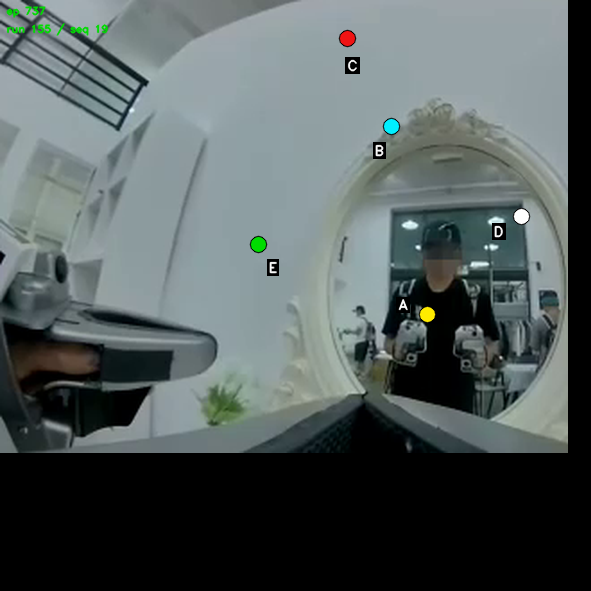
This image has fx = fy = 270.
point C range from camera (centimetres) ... 85.8
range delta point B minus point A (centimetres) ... 12.4
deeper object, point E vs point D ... point E
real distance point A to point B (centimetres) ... 39.2
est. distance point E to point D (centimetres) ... 59.4
